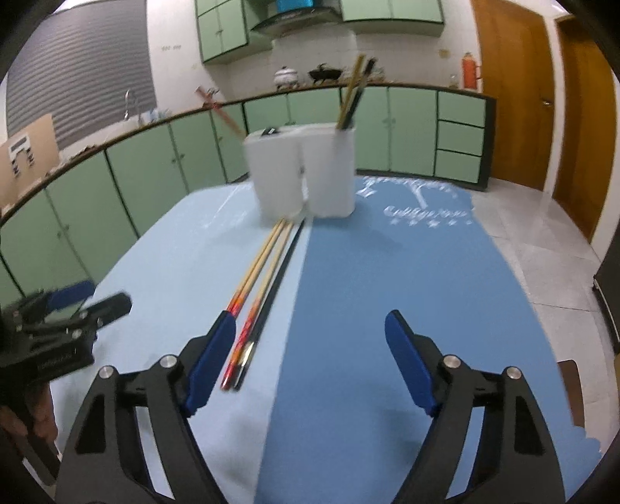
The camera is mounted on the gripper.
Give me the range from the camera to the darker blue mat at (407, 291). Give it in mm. 207 millimetres
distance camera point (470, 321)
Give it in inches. 6.6 inches
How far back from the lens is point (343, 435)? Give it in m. 0.116 metres
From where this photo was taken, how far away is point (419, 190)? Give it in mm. 374 millimetres
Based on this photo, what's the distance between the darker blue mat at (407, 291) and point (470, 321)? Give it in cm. 6.7 centimetres
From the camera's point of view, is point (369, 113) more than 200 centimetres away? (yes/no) no
